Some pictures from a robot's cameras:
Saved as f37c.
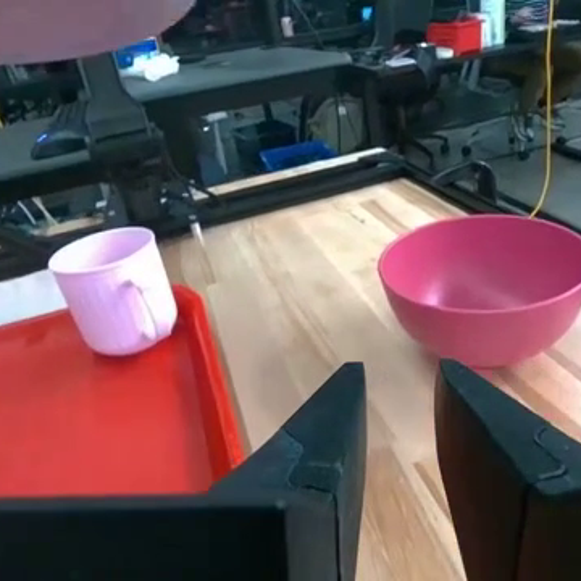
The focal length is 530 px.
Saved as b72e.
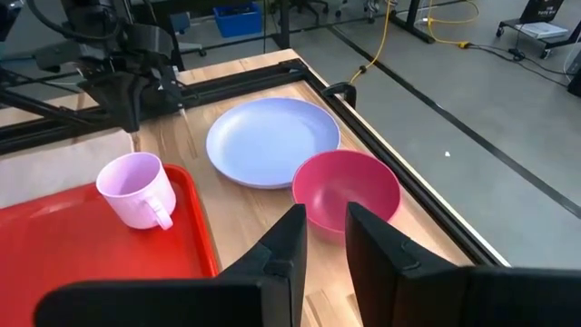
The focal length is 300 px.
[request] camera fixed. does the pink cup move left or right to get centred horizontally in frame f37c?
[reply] Right.
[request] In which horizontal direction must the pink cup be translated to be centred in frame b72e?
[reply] Right.
